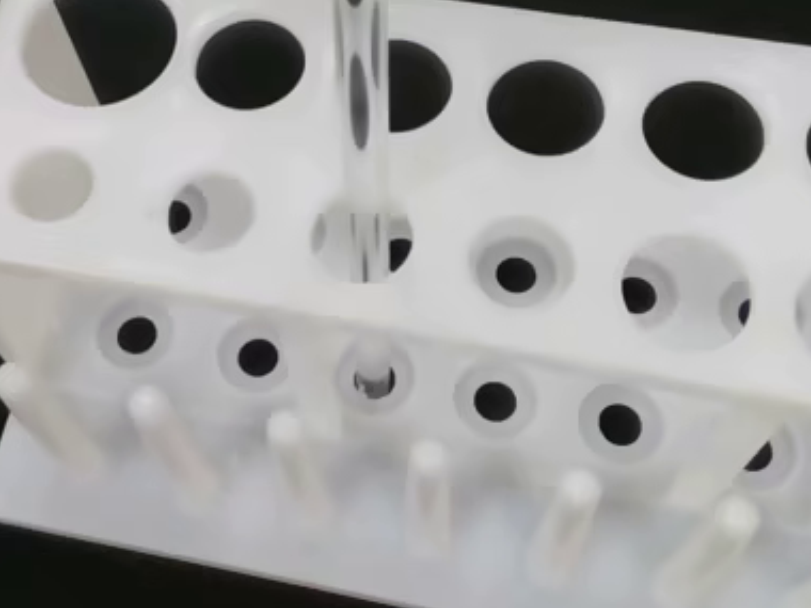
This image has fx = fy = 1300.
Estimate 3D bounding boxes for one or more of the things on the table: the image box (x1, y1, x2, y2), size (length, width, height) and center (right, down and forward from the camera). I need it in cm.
white plastic object: [267, 410, 331, 525], [0.8, 0.8, 6.8], [-2.1, 3.6, 27.1] cm
white plastic object: [406, 439, 452, 555], [0.9, 0.8, 6.9], [0.5, 4.1, 26.8] cm
white plastic object: [527, 469, 602, 587], [0.9, 0.8, 7.0], [3.0, 4.5, 26.6] cm
white plastic object: [128, 386, 220, 508], [1.0, 0.8, 6.7], [-4.7, 3.2, 27.3] cm

